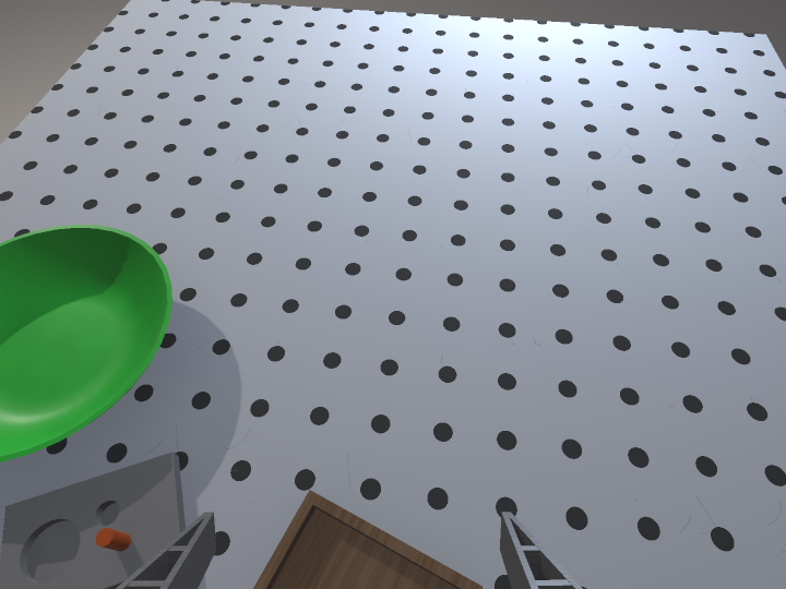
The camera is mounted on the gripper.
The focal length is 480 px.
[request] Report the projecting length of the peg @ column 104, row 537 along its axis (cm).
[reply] 2
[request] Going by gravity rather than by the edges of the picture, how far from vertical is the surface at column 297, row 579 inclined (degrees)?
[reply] 90
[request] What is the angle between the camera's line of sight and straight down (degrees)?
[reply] 34
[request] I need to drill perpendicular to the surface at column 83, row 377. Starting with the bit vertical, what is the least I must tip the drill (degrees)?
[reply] 0
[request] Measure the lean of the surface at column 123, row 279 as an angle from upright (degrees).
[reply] 58
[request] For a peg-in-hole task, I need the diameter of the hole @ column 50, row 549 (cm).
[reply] 3
